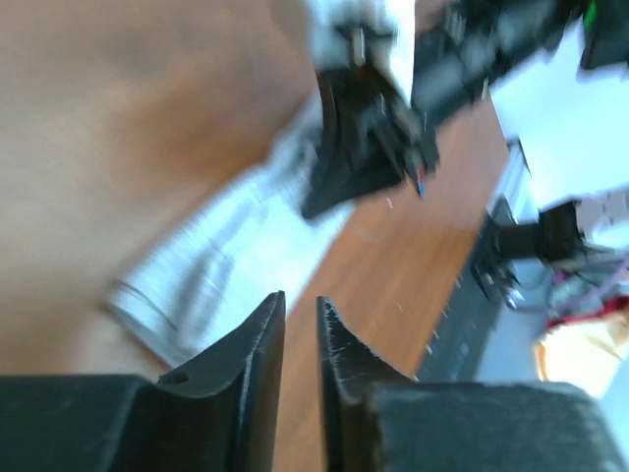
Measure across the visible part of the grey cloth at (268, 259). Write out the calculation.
Actual size ≈ 9.5 cm
Endpoints: (212, 200), (300, 294)
Size in the image = sqrt((300 - 212)^2 + (294 - 200)^2) = 129 px
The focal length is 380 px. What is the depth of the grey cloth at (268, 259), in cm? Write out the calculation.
Depth = focal length * actual size / size in the image = 380 * 9.5 / 129 = 28.0 cm
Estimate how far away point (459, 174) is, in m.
0.560
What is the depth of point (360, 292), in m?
0.357
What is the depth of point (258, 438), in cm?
8.1
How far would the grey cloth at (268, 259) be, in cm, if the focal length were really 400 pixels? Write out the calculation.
Depth = focal length * actual size / size in the image = 400 * 9.5 / 129 = 29.5 cm
